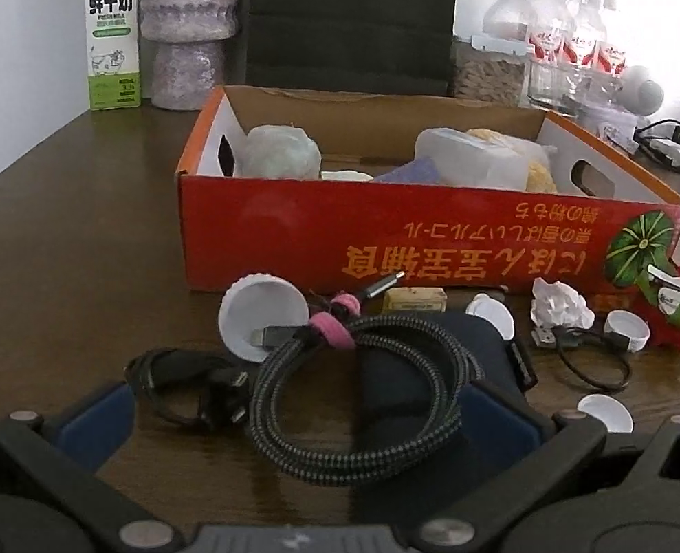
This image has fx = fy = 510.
Operator: The surface at column 384, row 435 or the surface at column 257, row 142: which one is nearer the camera?
Robot: surface at column 384, row 435
Operator: The surface at column 245, row 505 or the surface at column 613, row 60: which one is nearer the camera?
Robot: surface at column 245, row 505
Operator: The surface at column 243, row 146 or the surface at column 382, row 365: which one is nearer the camera?
Robot: surface at column 382, row 365
Operator: Could you estimate how far the surface at column 221, row 180 is from the camera (centimetres)?
Robot: 24.3
Operator: Give an estimate of the distance between the surface at column 384, row 435 and the surface at column 382, row 365. In centimetres, please.
Robot: 3.8
Operator: Using depth, how far is the surface at column 257, row 142 from the surface at column 221, row 180 (centimetres)?
Robot: 13.5
